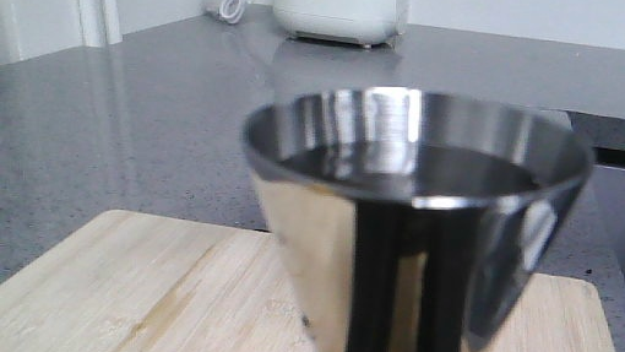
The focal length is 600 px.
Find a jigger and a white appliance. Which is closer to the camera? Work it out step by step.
Jigger: pixel (414, 205), depth ≈ 6.2 cm
White appliance: pixel (349, 14), depth ≈ 91.2 cm
Comparison: 6.2 < 91.2
Answer: jigger
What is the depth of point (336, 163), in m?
0.100
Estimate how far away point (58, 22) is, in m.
0.734
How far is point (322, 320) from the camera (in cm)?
8.0
